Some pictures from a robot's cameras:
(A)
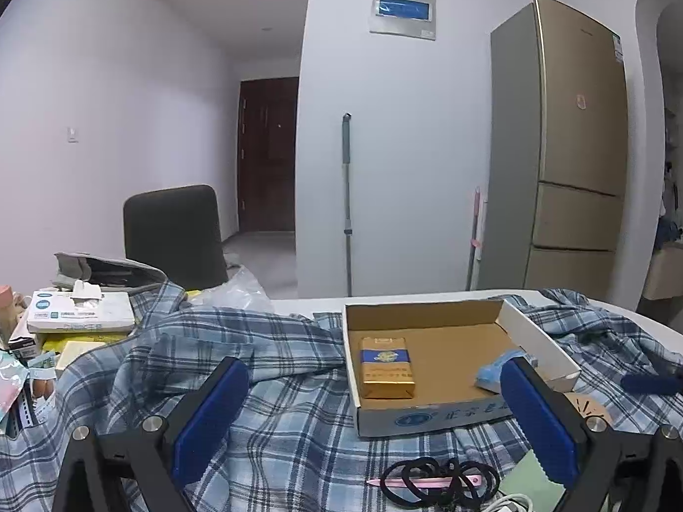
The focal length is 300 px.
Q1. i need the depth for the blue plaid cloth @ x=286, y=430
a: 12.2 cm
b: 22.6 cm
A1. b

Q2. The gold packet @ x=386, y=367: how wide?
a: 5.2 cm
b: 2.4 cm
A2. a

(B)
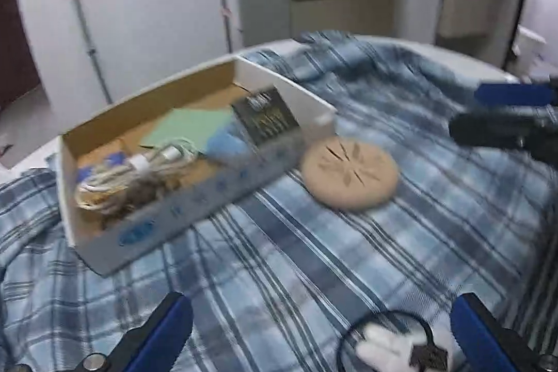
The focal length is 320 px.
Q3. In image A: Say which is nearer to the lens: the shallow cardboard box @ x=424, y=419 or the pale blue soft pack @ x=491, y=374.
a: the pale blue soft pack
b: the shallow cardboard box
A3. b

